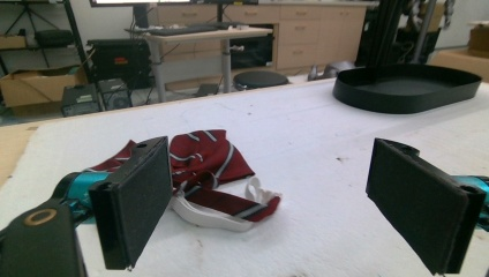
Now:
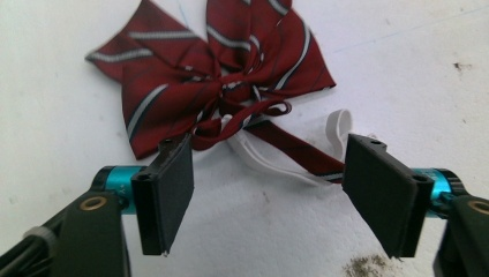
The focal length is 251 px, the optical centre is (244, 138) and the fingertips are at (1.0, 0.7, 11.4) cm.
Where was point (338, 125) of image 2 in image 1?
[250, 185]
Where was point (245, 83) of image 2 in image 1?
[187, 171]
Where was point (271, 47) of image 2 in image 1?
[208, 155]
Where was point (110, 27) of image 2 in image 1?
[103, 157]
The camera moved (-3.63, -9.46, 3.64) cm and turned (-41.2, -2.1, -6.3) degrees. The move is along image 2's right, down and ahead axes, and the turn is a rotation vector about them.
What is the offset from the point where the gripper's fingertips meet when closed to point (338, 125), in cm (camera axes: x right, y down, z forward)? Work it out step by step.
In image 1: (250, 185)
Lens distortion: small
With the camera's turn undone = (250, 185) rotated by (41.2, 2.1, 6.3) degrees = (267, -9)
Parallax in y = -9 - 125 = -134 px
Pixels from centre = -9 - 138 = -147 px
Depth = (focal length * move down - pixels from centre * move ahead) / parallax = (251 * (-9.46) - (-147) * 3.64) / (-134) = (-2374.46 - (-535.08)) / (-134) = -1839.38 / (-134) = 13.7 cm
Right of the camera = (x - centre x) * depth / focal length = (338 - 244) * 13.7 / 251 = 5.1 cm
Down from the camera = (y - centre y) * depth / focal length = (125 - 138) * 13.7 / 251 = -0.7 cm
Offset = (right, down, depth) - fingertips = (5.1, -0.7, 13.7) - (1.0, 0.7, 11.4) = (4.1, -1.4, 2.3) cm
Between the fingers? no
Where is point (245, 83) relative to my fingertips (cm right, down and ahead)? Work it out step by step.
In image 1: (187, 171)
Lens distortion: small
With the camera's turn undone = (187, 171) rotated by (41.2, 2.1, 6.3) degrees = (194, -37)
Parallax in y = -37 - 83 = -120 px
Pixels from centre = -37 - 138 = -175 px
Depth = (focal length * move down - pixels from centre * move ahead) / parallax = (251 * (-9.46) - (-175) * 3.64) / (-120) = (-2374.46 - (-637)) / (-120) = -1737.46 / (-120) = 14.5 cm
Right of the camera = (x - centre x) * depth / focal length = (245 - 244) * 14.5 / 251 = 0.1 cm
Down from the camera = (y - centre y) * depth / focal length = (83 - 138) * 14.5 / 251 = -3.2 cm
Offset = (right, down, depth) - fingertips = (0.1, -3.2, 14.5) - (1.0, 0.7, 11.4) = (-0.9, -3.9, 3.1) cm
Between the fingers? no
